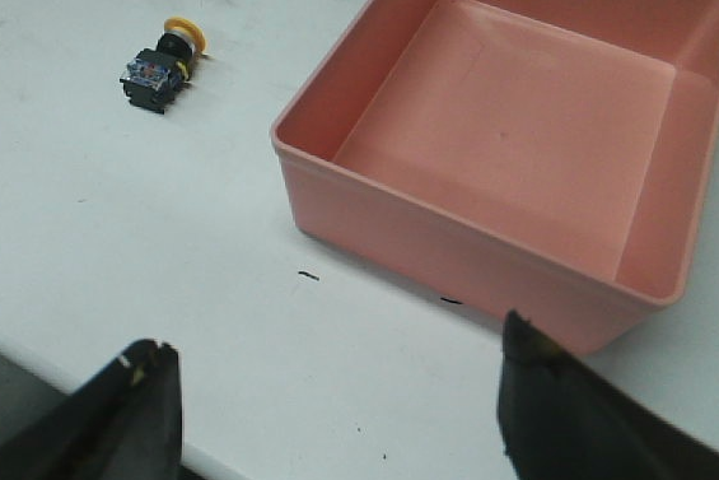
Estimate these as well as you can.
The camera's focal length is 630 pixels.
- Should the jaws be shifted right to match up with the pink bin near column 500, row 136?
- yes
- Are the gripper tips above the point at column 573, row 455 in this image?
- yes
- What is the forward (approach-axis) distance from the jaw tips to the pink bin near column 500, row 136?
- about 38.9cm
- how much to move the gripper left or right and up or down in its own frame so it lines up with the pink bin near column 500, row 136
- 13.4cm right, then 5.1cm down
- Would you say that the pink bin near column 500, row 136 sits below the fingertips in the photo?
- no
